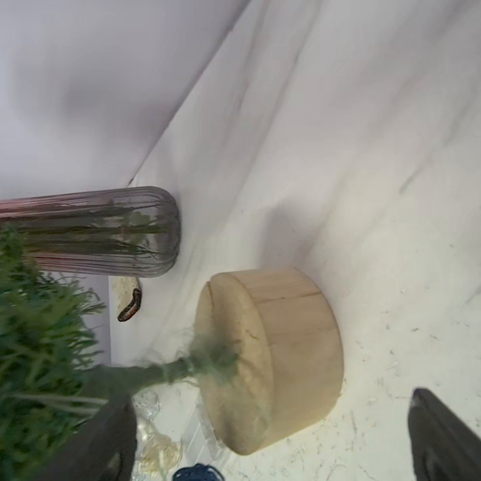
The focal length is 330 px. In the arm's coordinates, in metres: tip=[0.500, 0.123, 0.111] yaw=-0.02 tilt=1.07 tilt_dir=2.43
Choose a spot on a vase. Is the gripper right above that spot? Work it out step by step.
Vase: at (111, 231)
Going straight down, the gripper lands at: (433, 360)
Error right in the picture ≈ -0.294 m
Error up in the picture ≈ 0.071 m
Picture right, in the arm's axes = (cos(yaw), sin(yaw)) = (cos(-0.02), sin(-0.02)) = (1.000, -0.020)
Picture up, in the arm's axes = (-sin(yaw), cos(yaw)) = (0.020, 1.000)
Move = error right · picture right + error up · picture up = -0.294 · (1.000, -0.020) + 0.071 · (0.020, 1.000) = (-0.293, 0.077) m
Target = tip + move = (0.500, 0.123) + (-0.293, 0.077) = (0.207, 0.200) m
Length of the move = √((-0.293)² + 0.077²) = 0.303 m
Lined up (within 0.02 m)? 0.303 ≥ 0.02, so no
